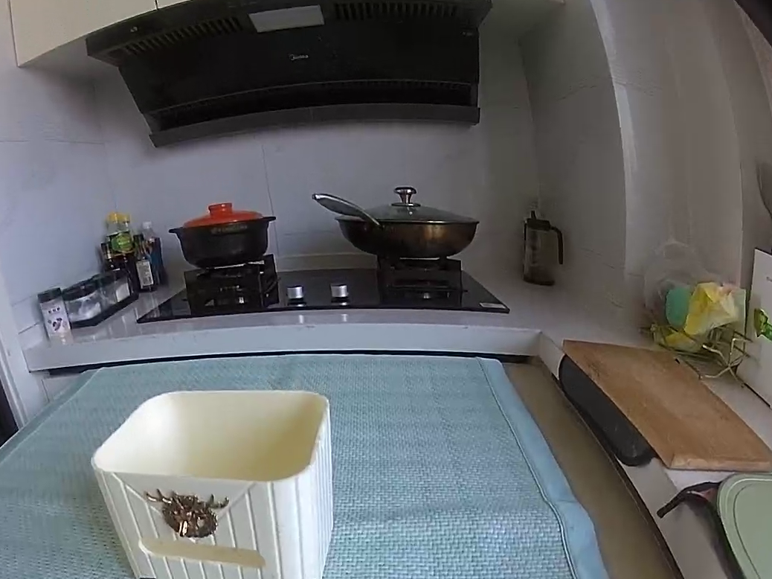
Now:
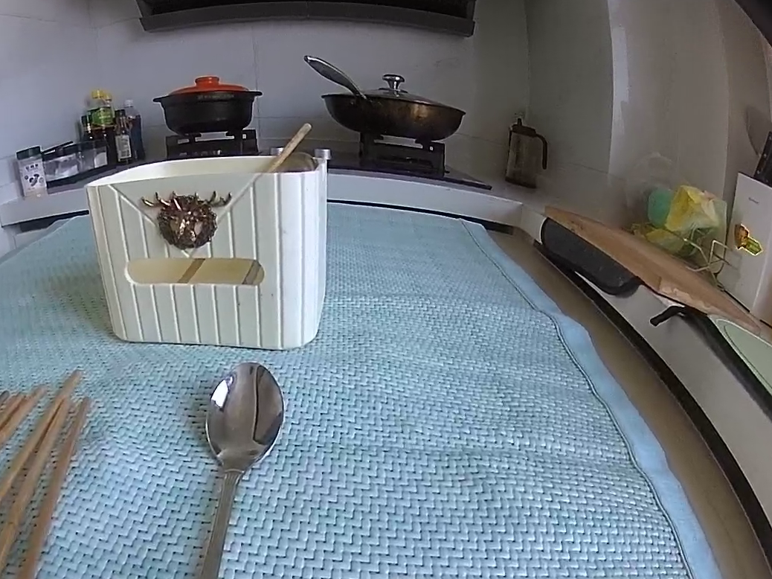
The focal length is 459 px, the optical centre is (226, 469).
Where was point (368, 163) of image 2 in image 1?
[387, 291]
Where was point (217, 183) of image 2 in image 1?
[214, 488]
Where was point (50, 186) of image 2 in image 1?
[74, 327]
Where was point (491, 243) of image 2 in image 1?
[508, 389]
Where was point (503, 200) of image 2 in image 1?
[522, 330]
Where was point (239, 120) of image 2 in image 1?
[255, 249]
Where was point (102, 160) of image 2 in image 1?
[124, 291]
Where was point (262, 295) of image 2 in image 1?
[264, 576]
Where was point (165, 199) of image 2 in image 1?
[167, 496]
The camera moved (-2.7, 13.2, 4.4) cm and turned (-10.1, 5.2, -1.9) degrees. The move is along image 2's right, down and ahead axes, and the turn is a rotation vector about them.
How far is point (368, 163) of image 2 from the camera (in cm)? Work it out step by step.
Match in image 1: (387, 291)
Lens distortion: too large to triangulate
Depth ≈ 75.8 cm
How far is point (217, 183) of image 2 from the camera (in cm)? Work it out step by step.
Match in image 1: (214, 488)
Lens distortion: too large to triangulate
Depth ≈ 23.6 cm
